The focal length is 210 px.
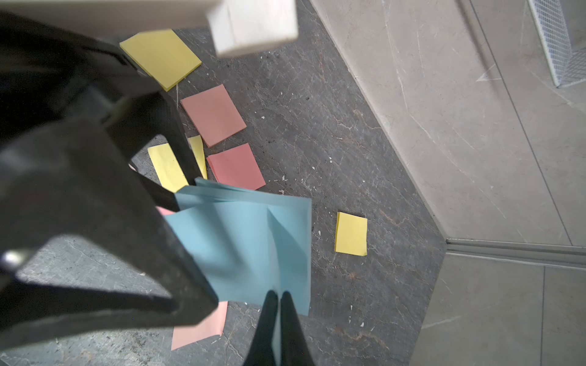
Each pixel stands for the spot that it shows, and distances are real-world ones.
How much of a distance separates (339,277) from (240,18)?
1.464 ft

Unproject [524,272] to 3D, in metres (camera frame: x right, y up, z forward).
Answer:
(0.622, -0.213, 0.527)

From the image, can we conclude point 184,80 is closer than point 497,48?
Yes

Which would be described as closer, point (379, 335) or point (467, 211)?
point (379, 335)

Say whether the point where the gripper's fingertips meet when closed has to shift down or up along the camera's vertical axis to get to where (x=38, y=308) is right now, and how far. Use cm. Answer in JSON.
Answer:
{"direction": "up", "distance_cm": 2.5}

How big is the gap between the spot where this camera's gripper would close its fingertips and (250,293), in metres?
0.033

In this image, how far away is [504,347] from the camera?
0.462 meters

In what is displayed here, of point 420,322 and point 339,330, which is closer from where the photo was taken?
point 339,330

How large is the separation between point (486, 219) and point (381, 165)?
32.8 cm

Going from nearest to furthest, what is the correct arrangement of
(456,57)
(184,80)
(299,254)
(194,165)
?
(299,254), (194,165), (184,80), (456,57)

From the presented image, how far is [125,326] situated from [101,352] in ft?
0.896

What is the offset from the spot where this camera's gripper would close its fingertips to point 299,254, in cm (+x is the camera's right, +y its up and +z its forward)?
(0.8, 1.8, 0.6)

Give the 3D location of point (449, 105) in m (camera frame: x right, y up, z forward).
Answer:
(0.378, 0.163, 0.462)

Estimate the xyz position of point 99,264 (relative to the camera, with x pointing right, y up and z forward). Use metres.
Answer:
(-0.217, -0.090, 0.244)

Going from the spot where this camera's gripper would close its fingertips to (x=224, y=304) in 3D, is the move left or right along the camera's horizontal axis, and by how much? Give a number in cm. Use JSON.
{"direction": "left", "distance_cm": 8.6}

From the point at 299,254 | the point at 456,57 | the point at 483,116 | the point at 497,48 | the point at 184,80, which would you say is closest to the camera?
the point at 299,254

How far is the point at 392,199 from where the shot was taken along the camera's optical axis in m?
0.541

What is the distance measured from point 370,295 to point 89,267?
0.499 metres

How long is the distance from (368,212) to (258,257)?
1.450ft

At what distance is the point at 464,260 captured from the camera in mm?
633

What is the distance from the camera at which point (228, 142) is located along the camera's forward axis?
33.9 centimetres

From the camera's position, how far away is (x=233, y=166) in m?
0.337

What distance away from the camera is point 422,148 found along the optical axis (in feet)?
1.808

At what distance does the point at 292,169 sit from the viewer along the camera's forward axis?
0.396 metres

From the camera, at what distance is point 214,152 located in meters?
0.326

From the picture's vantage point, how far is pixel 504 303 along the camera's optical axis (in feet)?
1.683

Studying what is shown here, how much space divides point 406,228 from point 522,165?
0.262 metres
